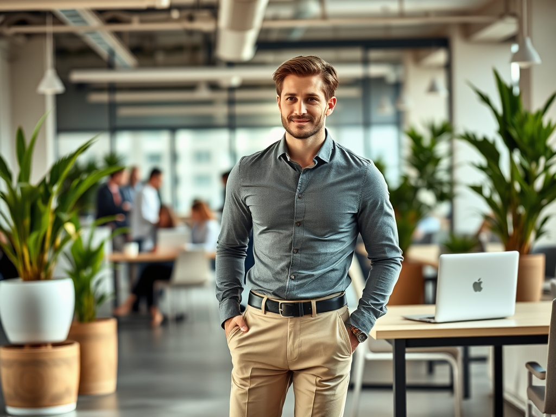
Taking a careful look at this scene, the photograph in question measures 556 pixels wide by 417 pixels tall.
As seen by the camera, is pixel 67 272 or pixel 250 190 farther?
pixel 67 272

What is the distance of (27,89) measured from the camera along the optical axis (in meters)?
11.6

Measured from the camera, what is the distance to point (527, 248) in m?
4.83

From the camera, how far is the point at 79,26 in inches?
354

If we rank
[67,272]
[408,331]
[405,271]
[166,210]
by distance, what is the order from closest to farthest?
[408,331] < [67,272] < [405,271] < [166,210]

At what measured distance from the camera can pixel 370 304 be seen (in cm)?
220

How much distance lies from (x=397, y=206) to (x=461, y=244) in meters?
1.34

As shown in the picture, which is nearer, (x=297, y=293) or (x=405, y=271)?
(x=297, y=293)

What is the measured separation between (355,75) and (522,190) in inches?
275

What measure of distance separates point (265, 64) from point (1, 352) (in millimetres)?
8362

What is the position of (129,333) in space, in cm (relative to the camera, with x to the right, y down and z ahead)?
(-150, 126, 711)

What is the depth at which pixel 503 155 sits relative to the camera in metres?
10.6

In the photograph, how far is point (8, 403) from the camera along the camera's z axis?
4.32 m

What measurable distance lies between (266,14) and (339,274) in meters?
9.05

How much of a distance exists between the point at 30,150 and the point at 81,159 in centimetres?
813

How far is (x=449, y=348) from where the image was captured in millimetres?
3865

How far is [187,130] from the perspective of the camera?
1242 cm

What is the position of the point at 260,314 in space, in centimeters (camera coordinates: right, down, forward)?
(-5, 33, 218)

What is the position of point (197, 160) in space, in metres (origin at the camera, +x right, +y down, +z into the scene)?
(-1.42, -0.84, 12.49)

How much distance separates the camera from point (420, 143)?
9.29 m

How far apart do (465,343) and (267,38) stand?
364 inches

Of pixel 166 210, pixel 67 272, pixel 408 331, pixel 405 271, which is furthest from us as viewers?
pixel 166 210

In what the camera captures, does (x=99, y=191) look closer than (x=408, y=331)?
No
